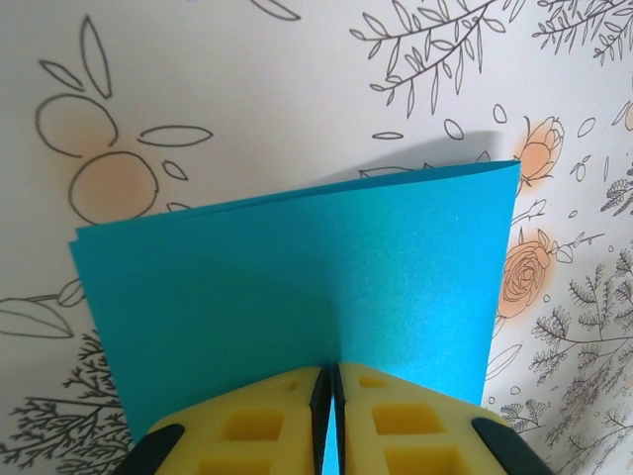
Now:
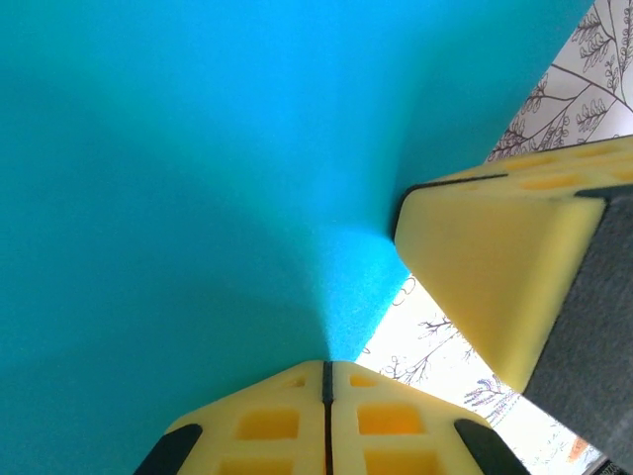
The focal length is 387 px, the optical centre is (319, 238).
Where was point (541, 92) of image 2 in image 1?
[596, 355]
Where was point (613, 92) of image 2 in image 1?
out of view
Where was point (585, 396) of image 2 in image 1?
out of view
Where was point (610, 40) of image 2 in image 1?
out of view
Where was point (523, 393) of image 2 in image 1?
moved
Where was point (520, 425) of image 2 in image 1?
out of view
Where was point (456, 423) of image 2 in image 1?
on the gripper
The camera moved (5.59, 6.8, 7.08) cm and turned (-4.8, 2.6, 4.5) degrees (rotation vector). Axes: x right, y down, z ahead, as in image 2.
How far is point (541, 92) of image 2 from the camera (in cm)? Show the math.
In image 1: (596, 355)
Lens distortion: small
With the camera's turn undone = (596, 355) rotated by (4.8, -2.6, -4.5) degrees = (572, 297)
Parallax in y = 297 − 92 = 205 px
Pixels from centre = 297 − 238 = 59 px
Depth = (focal length × move down − pixels from centre × move ahead) ÷ parallax = (387 × 6.8 − 59 × 7.08) ÷ 205 = (2631.6 − 417.72) ÷ 205 = 2213.88 ÷ 205 = 10.8 cm
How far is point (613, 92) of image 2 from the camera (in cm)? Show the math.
In image 1: out of view, so can't triangulate
Depth ≈ 12.7 cm
